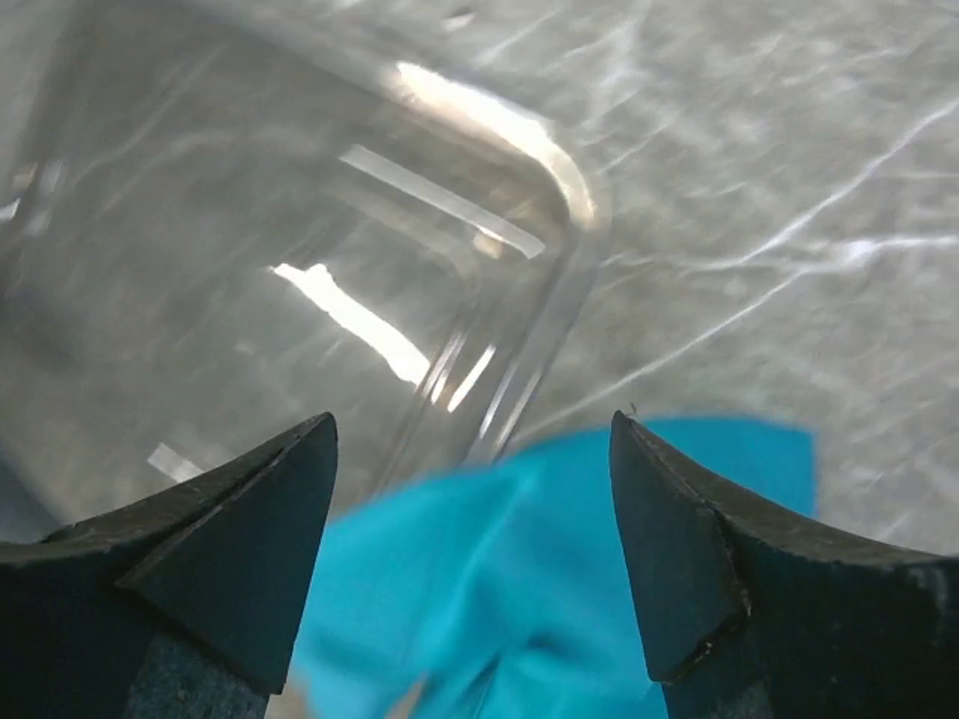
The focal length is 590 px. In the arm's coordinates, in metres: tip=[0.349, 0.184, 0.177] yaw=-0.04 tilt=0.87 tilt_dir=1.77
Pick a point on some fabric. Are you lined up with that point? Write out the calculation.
Fabric: at (477, 583)
Spot straight below the gripper: (568, 380)
Gap right in the image ≈ -0.014 m
Gap up in the image ≈ -0.065 m
Image right, in the arm's axes = (cos(yaw), sin(yaw)) = (cos(-0.04), sin(-0.04)) = (0.999, -0.040)
Image up, in the arm's axes = (-sin(yaw), cos(yaw)) = (0.040, 0.999)
Move = gap right × image right + gap up × image up = -0.014 × (0.999, -0.040) + (-0.065) × (0.040, 0.999) = (-0.017, -0.064) m
Target = tip + move = (0.349, 0.184) + (-0.017, -0.064) = (0.332, 0.120) m
Distance to move = √((-0.017)² + (-0.064)²) = 0.066 m
Lined up (within 0.02 m)? 0.066 ≥ 0.02, so no
